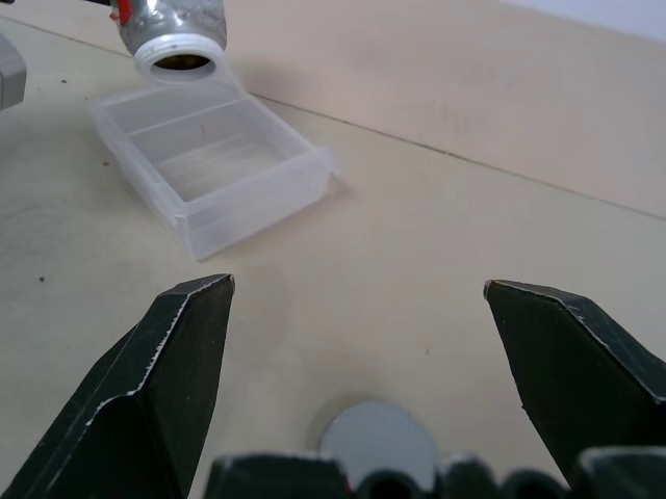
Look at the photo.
Of the box near (x=213, y=167) and pixel (x=383, y=387), which has the smaller depth? -> pixel (x=383, y=387)
Of pixel (x=568, y=349) and pixel (x=204, y=51), which has the smaller depth? -> pixel (x=568, y=349)
Of pixel (x=167, y=72) and pixel (x=626, y=424), which has the smaller depth? -> pixel (x=626, y=424)
Report the depth value at pixel (x=566, y=301). Give it in millimetres. Digits only. -> 74
Taking depth into account, what's the distance between pixel (x=165, y=323) and the box near (x=213, y=167)? Give it in millimetres. Digits only. -> 212
how far is pixel (x=626, y=424) from pixel (x=204, y=51) in real life
Give it in millimetres. Digits only. -> 230
Report the point-to-point distance between pixel (x=566, y=301) and pixel (x=383, y=387). Give it in millimetres. Digits only. -> 117
